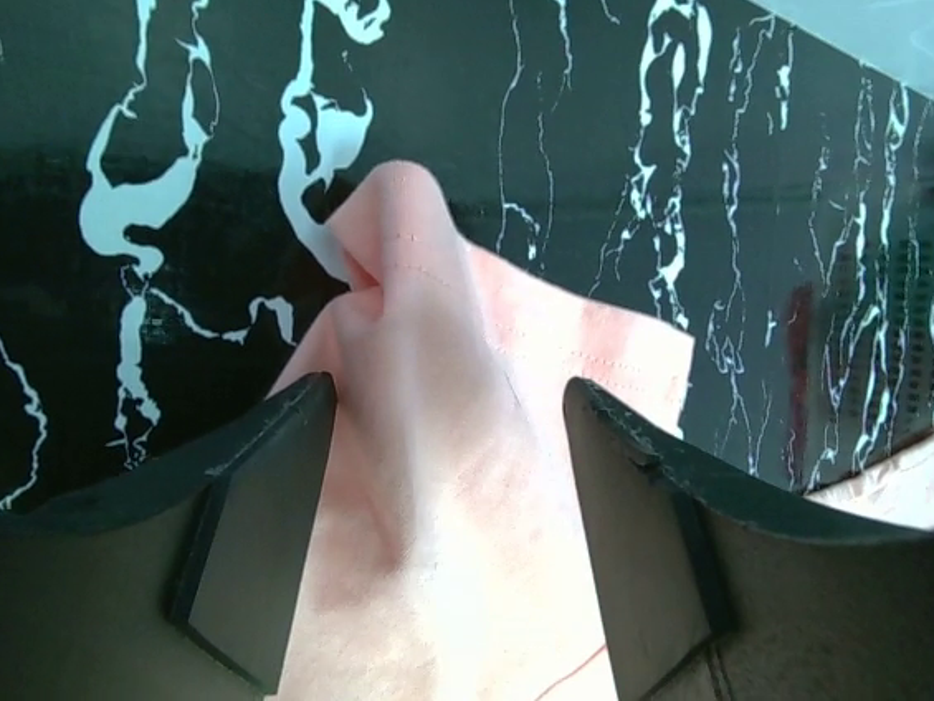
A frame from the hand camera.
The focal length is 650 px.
**Question:** my fingertips and the cloth near (447, 589): how far apart? [mm] A rough figure will do. Say it as you would aloud.
**Answer:** Fifty-six millimetres

